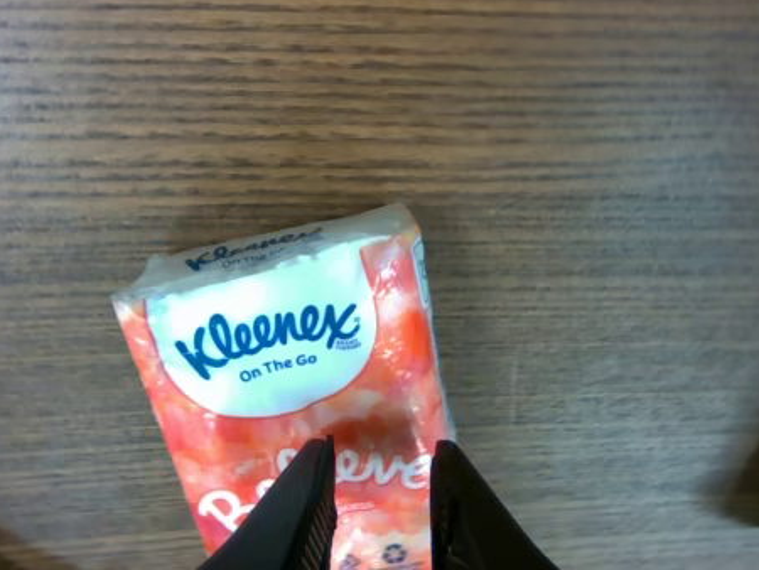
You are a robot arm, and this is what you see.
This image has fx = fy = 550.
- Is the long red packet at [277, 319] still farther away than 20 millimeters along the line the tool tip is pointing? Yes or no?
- no
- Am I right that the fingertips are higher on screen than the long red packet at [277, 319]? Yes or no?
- No.
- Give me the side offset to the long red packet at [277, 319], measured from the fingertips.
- That's 0.7 inches left.
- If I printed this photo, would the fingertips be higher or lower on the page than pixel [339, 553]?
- In the photo, the fingertips appear higher than pixel [339, 553].
